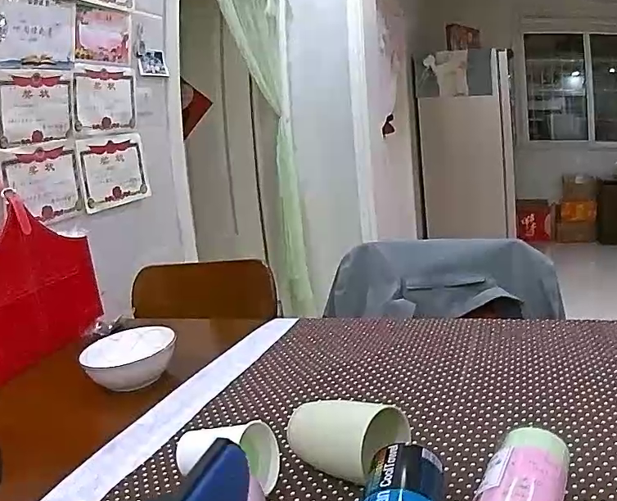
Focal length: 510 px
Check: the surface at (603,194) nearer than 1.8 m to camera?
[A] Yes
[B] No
[B]
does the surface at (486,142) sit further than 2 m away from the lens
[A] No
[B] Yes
[B]
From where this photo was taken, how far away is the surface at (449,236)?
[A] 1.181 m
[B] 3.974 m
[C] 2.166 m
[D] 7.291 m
[B]
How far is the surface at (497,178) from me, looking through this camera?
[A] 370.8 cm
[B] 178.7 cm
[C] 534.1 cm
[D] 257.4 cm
[A]
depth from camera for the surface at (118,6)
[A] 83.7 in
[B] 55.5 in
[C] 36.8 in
[B]
